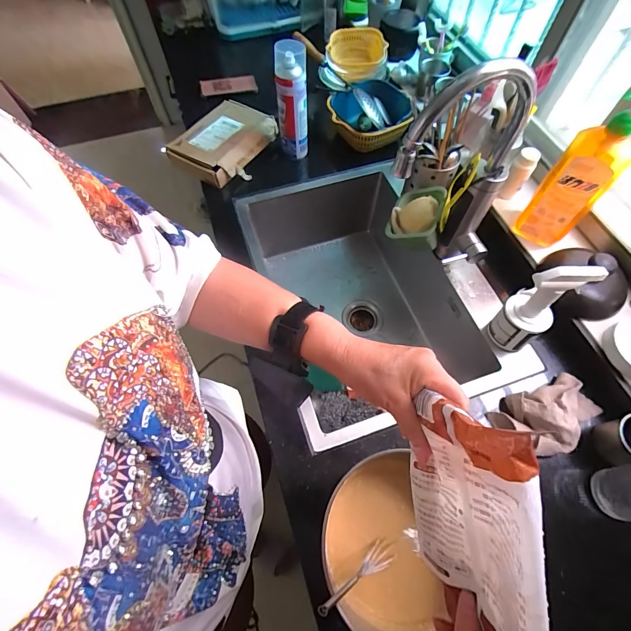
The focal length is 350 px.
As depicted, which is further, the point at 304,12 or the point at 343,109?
the point at 304,12

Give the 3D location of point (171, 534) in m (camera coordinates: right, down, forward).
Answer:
(-0.106, 0.161, 0.256)

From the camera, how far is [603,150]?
542mm

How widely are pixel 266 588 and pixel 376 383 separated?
1090 mm

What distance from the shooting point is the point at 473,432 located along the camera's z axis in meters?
0.231

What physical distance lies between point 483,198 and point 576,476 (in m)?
0.501

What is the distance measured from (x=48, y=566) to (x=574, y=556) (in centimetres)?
66.5

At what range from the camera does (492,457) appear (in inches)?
8.25

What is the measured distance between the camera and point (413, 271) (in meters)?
0.789

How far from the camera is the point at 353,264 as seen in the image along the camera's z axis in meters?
0.991

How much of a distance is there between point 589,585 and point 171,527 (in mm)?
591

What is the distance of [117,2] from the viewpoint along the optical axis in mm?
1556

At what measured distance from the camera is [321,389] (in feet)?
2.562

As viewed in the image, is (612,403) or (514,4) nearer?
(612,403)

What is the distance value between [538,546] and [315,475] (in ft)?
1.301

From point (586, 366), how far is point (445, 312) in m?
0.264

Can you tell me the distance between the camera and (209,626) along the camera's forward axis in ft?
1.065

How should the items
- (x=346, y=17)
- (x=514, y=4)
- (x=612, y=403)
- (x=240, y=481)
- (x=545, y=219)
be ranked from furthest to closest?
(x=514, y=4)
(x=346, y=17)
(x=545, y=219)
(x=612, y=403)
(x=240, y=481)

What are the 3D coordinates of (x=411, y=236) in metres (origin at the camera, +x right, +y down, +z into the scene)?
(0.185, -0.153, 0.671)

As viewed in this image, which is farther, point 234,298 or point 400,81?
point 400,81

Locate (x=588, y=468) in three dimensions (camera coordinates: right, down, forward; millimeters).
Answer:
(459, 257, 584)

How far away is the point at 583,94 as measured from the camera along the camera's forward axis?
81.3cm

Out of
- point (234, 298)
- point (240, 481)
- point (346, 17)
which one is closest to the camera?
point (234, 298)
